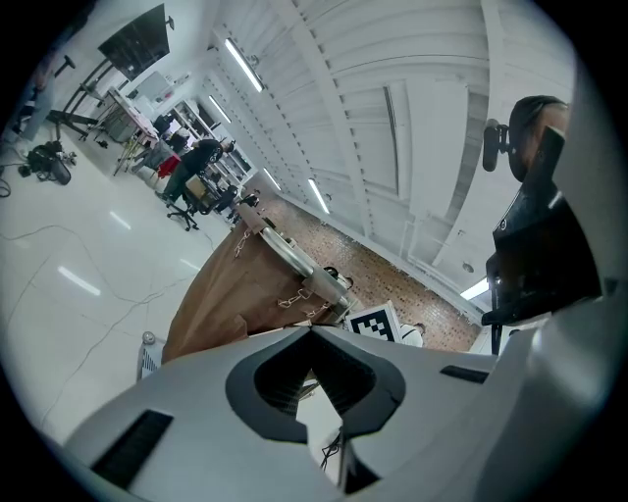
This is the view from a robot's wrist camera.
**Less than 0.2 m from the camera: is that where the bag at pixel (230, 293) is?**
No.

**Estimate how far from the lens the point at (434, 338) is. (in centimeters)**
279.5 cm.

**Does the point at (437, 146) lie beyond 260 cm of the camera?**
No.

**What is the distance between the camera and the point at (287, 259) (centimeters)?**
25.2 cm.

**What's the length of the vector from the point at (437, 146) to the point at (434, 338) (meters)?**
4.141 m.

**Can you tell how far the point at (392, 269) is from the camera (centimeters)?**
376.8 cm.

